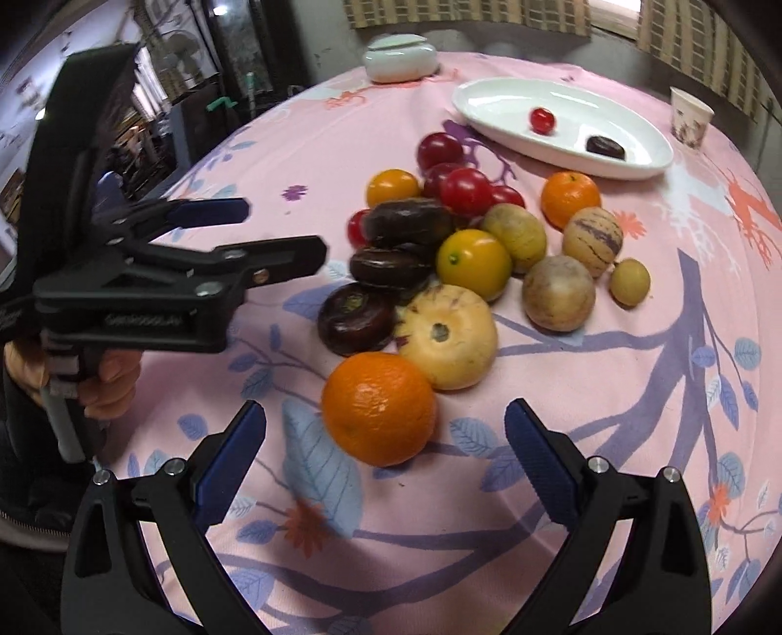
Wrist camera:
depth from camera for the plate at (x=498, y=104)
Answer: 28.2 centimeters.
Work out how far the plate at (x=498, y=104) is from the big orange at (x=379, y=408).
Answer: 37.3 centimeters.
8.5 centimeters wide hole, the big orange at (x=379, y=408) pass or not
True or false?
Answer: True.
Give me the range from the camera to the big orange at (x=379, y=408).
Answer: 10.0 centimeters.
